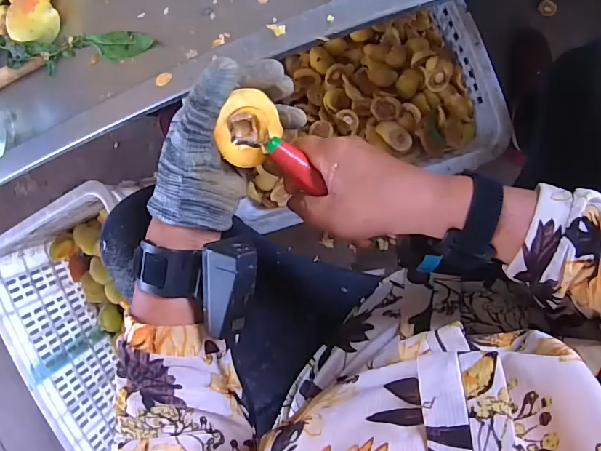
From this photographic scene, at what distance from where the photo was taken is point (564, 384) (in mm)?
197

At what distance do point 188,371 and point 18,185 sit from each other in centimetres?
85.5

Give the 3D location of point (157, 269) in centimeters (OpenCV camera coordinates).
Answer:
(-9.8, 3.1, 30.0)

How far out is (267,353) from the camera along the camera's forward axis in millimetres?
410

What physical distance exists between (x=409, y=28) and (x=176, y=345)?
492mm

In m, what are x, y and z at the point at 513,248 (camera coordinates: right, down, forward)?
(0.137, 0.016, 0.264)

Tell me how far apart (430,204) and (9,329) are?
75.0 cm

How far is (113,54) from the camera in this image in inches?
15.80

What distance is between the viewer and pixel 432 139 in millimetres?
549

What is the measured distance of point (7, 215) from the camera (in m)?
0.948

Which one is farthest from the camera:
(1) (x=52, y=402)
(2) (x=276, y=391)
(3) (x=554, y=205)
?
(1) (x=52, y=402)

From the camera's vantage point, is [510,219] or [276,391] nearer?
[510,219]

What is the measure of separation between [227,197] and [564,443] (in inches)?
10.52

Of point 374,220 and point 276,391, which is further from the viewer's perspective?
point 276,391

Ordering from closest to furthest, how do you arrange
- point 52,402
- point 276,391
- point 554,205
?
point 554,205, point 276,391, point 52,402

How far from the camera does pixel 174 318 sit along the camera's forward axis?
1.022 feet

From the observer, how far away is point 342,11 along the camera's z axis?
0.319m

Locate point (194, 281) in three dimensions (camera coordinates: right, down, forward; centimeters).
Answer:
(-7.4, 4.0, 30.7)

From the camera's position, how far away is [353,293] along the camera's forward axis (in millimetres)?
459

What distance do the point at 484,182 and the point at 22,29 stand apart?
18.17 inches

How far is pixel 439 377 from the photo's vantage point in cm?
23.7

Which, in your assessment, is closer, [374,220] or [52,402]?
[374,220]

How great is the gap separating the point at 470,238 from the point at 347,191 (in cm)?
8.7
